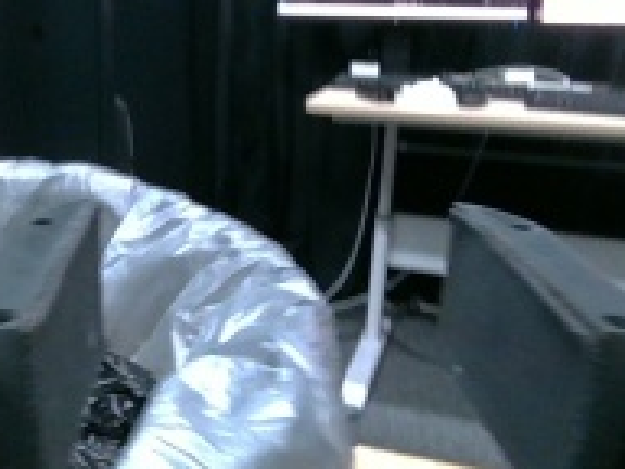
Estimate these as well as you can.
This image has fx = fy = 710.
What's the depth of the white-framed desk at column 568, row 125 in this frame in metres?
1.37 m.
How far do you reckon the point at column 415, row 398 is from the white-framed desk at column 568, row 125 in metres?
0.77 m.
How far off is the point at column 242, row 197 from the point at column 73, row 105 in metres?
0.81 m.
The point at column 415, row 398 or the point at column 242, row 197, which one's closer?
The point at column 415, row 398.
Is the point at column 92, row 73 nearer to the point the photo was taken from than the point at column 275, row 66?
Yes.
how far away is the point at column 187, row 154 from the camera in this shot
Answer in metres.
2.11 m.
